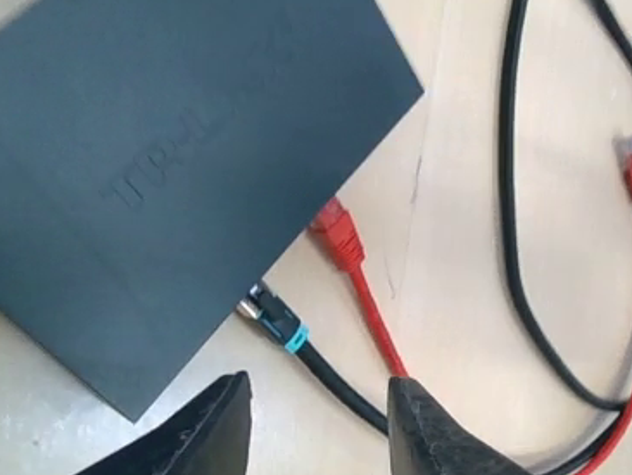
range to the surface at (261, 320): 23.1 cm.
range to the surface at (273, 291): 24.9 cm.
range to the surface at (401, 107): 24.7 cm.
